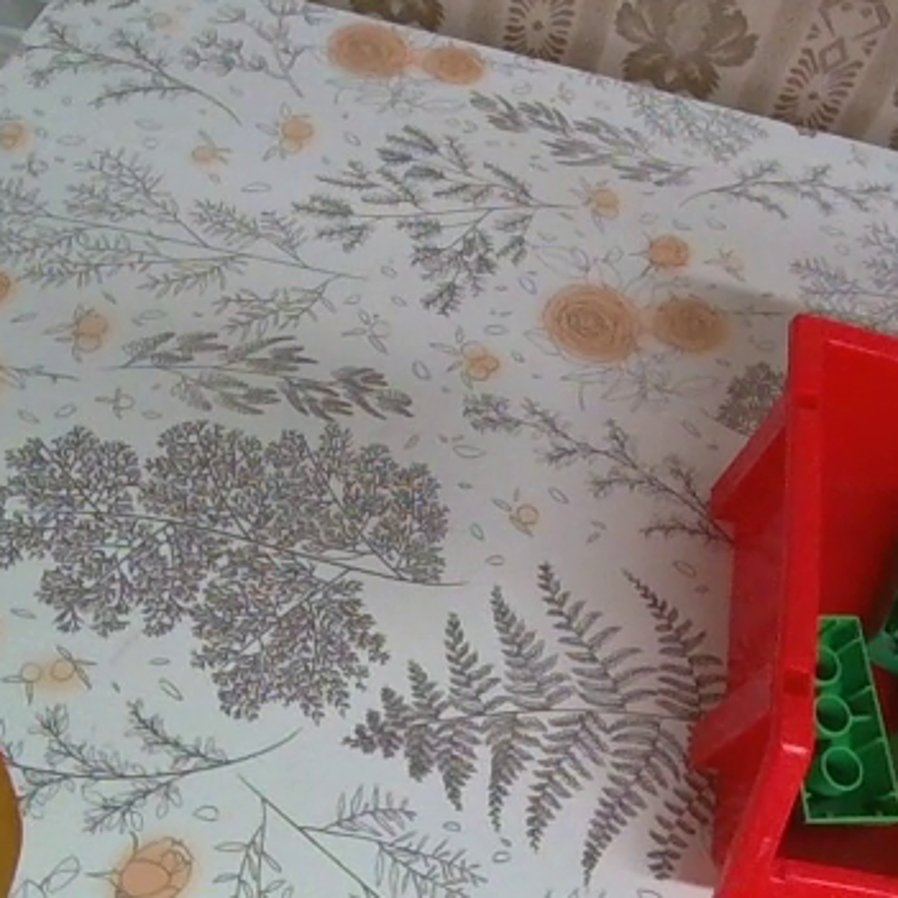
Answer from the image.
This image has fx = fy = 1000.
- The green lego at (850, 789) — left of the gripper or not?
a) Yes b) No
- b
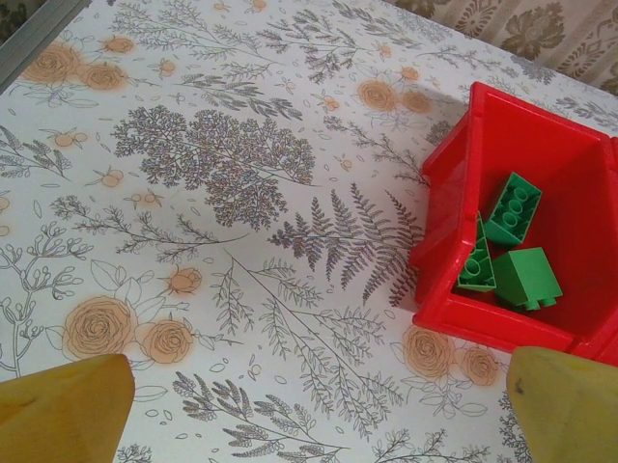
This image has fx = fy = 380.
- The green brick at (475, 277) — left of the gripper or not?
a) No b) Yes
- a
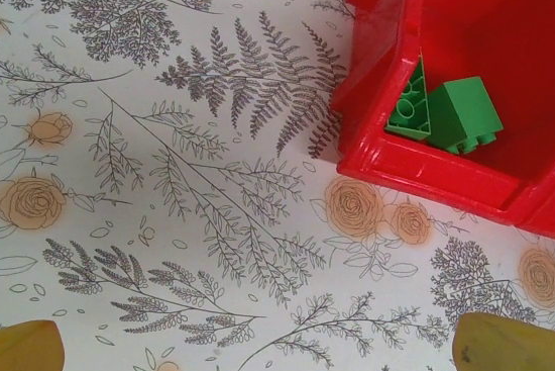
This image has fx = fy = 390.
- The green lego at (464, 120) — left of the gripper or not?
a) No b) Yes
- a
